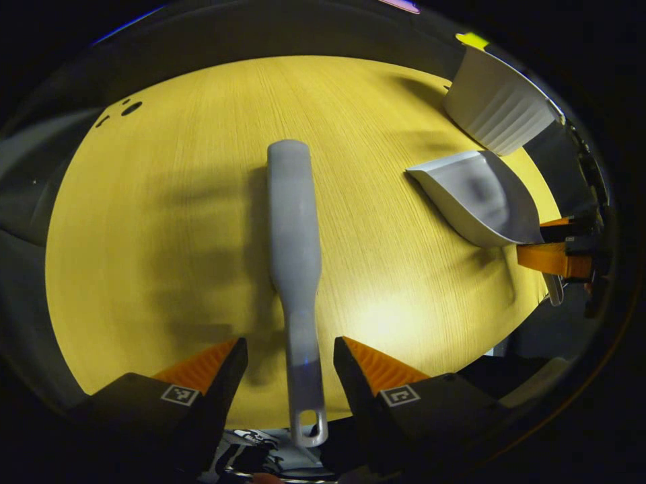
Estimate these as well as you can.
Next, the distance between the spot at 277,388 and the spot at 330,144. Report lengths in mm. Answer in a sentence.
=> distance from the spot at 277,388 to the spot at 330,144 is roughly 274mm
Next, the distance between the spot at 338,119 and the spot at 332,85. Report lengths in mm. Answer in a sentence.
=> distance from the spot at 338,119 to the spot at 332,85 is roughly 108mm
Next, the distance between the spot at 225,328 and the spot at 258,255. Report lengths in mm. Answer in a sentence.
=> distance from the spot at 225,328 to the spot at 258,255 is roughly 76mm
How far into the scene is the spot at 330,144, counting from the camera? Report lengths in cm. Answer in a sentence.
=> The range from the camera to the spot at 330,144 is 21.0cm.
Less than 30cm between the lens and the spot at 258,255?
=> yes
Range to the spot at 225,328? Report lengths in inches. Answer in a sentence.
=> Seen from the camera, the spot at 225,328 lies at a depth of 6.0in.
